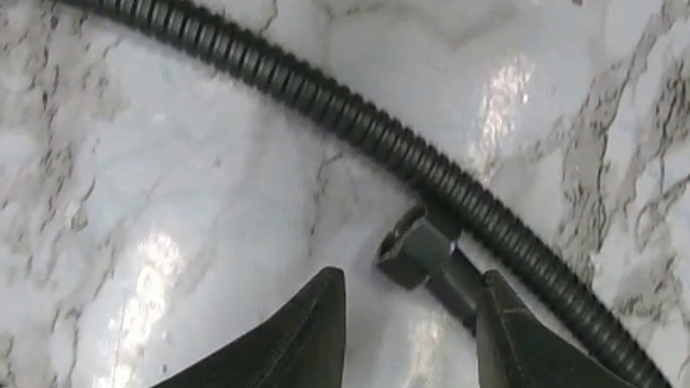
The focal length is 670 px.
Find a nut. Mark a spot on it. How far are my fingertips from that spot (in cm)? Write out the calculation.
Where the fingertips would meet: pixel (411, 286), depth ≈ 14.9 cm
Nut: pixel (419, 246), depth ≈ 17.3 cm
Forward = object depth − fingertip depth = 17.3 − 14.9 = 2.4 cm
Right of the fingertips ≈ 0.1 cm
Down from the fingertips ≈ -0.7 cm
Total distance = √(forward² + right² + down²) = √(2.4² + 0.1² + (-0.7)²) = 2.5 cm
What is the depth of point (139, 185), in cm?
17.5
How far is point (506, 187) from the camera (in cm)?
20.0
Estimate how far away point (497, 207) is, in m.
0.190
